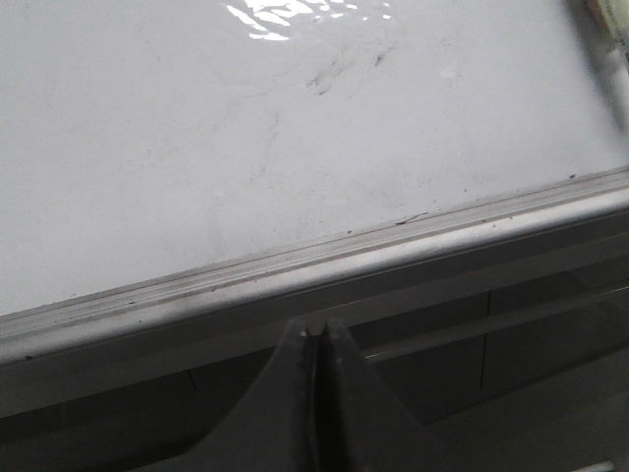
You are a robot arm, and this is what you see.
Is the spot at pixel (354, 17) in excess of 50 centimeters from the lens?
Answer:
No.
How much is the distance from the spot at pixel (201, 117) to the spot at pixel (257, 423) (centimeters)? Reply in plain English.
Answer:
I'd say 16.5 centimeters.
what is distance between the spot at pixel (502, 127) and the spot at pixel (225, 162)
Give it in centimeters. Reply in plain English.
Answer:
Estimated: 12.6 centimeters.
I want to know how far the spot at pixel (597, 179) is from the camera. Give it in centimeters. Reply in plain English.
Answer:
Close to 22.3 centimeters.
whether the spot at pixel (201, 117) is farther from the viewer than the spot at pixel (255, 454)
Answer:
Yes.
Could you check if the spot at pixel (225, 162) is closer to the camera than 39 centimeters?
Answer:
Yes.
